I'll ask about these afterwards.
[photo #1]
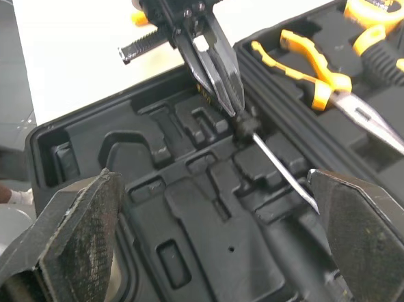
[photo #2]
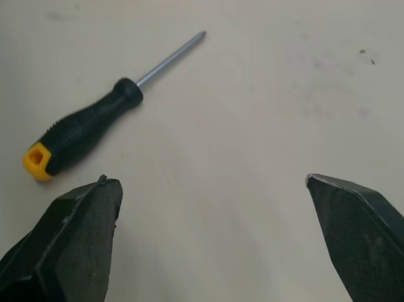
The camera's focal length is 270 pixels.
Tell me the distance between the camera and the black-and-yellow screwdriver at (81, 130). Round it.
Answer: 0.16 metres
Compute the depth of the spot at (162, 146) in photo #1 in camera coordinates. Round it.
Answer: 0.21 metres
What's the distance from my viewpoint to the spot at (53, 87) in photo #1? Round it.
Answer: 0.31 metres
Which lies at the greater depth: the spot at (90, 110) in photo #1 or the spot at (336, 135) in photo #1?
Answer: the spot at (90, 110) in photo #1
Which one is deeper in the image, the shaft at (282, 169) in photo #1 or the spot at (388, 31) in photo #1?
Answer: the spot at (388, 31) in photo #1
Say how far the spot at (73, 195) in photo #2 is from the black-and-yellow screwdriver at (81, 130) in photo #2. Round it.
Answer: 0.10 metres
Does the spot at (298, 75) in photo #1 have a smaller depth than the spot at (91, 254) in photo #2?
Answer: no
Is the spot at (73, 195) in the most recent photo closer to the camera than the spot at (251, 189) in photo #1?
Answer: yes
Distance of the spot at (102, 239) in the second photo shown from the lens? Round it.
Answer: 0.08 metres
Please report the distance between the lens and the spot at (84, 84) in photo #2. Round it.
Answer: 0.20 metres
